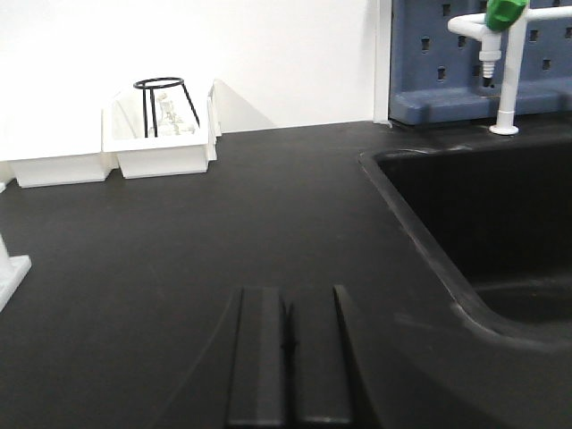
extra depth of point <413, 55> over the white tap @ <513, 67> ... 0.11 meters.
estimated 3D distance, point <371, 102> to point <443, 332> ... 0.63 meters.
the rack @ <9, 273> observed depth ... 0.44 meters.
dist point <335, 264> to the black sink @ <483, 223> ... 0.44 meters.
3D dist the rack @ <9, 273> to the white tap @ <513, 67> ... 0.76 meters.
